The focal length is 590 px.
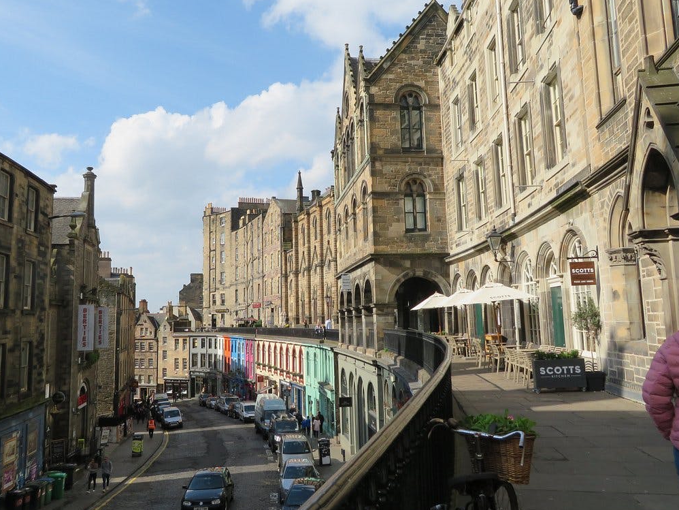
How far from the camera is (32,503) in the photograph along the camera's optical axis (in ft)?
73.3

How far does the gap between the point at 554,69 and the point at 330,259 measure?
36365 mm

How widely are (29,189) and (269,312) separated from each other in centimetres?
4615

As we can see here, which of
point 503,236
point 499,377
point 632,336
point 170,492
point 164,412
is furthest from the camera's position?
point 164,412

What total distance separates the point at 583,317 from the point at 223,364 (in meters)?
65.4

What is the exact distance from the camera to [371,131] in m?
27.8

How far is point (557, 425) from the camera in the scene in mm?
9143

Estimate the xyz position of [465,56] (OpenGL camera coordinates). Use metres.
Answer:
(5.18, 8.21, -24.58)

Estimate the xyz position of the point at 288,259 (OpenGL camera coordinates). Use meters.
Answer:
(-5.47, -0.50, -63.64)

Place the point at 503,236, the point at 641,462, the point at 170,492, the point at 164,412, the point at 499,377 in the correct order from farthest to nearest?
the point at 164,412, the point at 170,492, the point at 503,236, the point at 499,377, the point at 641,462

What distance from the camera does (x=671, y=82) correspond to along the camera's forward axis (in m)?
9.76

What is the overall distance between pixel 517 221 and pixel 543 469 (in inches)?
518

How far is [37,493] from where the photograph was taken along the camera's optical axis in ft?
74.5

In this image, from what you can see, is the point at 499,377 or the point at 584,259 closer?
the point at 584,259

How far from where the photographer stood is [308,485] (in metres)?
18.3

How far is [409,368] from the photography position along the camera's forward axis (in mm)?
17182

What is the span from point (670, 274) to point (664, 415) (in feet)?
23.9

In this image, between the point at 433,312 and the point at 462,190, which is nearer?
the point at 462,190

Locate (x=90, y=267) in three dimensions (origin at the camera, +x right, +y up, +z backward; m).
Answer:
(-15.29, -0.75, -35.91)

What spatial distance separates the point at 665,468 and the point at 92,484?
83.1 ft

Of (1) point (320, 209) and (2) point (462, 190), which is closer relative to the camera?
(2) point (462, 190)

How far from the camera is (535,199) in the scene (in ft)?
58.5

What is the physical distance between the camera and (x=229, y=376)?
72276 mm
